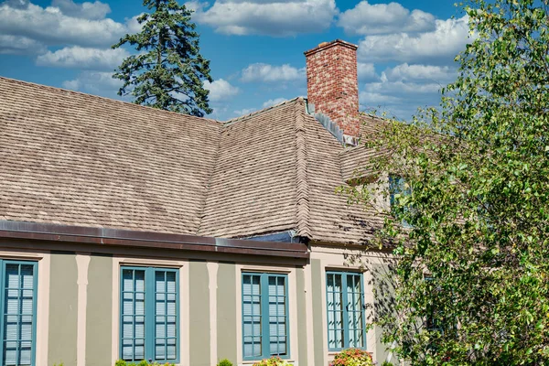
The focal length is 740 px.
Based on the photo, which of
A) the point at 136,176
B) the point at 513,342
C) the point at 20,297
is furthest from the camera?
the point at 136,176

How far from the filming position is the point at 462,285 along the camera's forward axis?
12453 mm

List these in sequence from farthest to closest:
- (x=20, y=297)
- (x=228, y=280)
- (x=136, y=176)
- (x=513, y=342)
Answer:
1. (x=136, y=176)
2. (x=228, y=280)
3. (x=20, y=297)
4. (x=513, y=342)

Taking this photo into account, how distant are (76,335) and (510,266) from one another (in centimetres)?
746

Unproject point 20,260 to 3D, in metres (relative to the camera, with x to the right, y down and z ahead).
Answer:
(-4.35, 1.32, 12.75)

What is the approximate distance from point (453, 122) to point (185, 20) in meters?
24.9

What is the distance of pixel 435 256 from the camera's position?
1248 centimetres

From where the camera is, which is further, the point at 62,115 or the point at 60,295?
the point at 62,115

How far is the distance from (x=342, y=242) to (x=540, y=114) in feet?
18.5

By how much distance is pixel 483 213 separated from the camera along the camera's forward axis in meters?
12.6

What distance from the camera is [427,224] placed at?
41.1ft

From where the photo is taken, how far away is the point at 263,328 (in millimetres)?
15516

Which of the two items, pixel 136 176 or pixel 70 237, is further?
pixel 136 176

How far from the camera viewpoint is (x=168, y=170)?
784 inches

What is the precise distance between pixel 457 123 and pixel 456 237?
2.80 metres

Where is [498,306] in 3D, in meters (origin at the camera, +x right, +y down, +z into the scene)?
(3.40, 1.87, 11.33)

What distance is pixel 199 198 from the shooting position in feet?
64.3

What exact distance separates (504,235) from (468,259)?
84cm

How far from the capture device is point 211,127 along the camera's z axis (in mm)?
23578

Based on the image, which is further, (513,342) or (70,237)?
(70,237)

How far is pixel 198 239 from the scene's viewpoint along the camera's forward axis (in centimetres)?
1459

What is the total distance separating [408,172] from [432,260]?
11.7ft

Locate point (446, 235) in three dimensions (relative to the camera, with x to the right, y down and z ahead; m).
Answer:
(2.90, 0.89, 12.55)
